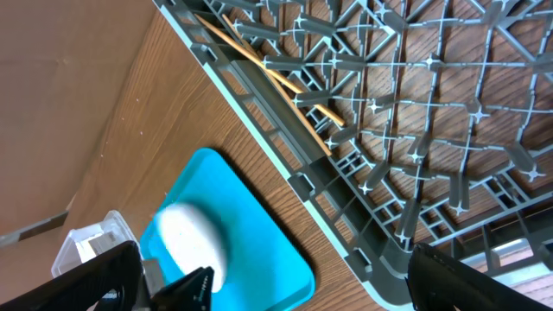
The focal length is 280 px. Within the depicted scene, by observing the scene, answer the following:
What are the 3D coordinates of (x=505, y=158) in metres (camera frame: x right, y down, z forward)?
(0.226, 0.004, 0.271)

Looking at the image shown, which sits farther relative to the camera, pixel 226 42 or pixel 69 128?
pixel 69 128

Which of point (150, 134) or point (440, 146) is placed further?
point (150, 134)

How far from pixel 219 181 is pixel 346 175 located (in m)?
0.237

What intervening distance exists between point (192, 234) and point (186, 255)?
57mm

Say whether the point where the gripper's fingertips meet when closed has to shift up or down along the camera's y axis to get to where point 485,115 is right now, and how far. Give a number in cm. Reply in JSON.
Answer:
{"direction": "up", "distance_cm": 7.1}

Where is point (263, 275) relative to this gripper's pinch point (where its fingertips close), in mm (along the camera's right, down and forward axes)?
(-19, 177, 396)

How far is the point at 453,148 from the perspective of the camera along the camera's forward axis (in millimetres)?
294

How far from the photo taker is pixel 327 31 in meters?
0.308

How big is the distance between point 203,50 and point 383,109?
0.710 feet

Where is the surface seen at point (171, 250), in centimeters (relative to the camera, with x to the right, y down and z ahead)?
(-21.4, 20.2, 58.4)

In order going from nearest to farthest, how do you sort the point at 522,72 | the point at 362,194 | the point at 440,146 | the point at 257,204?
the point at 522,72
the point at 440,146
the point at 362,194
the point at 257,204

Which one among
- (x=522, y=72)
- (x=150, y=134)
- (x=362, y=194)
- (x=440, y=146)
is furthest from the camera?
(x=150, y=134)

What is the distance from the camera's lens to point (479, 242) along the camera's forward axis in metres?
0.275

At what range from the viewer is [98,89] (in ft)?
1.835

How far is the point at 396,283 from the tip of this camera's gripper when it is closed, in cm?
24.4

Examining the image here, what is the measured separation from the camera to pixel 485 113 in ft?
0.864

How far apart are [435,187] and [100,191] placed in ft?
2.643

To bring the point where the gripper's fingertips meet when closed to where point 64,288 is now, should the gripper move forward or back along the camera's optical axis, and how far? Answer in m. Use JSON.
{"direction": "back", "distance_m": 0.032}

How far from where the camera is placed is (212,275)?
1.448 ft

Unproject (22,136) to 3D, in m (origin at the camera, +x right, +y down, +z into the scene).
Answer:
(-0.487, -0.035, 0.538)

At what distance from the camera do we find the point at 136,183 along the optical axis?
0.654 m

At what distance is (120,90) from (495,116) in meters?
0.646

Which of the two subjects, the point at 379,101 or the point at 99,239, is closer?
the point at 379,101

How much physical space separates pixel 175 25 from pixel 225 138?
0.628 ft

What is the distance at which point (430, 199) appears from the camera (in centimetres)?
31.5

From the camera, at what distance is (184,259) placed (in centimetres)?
56.9
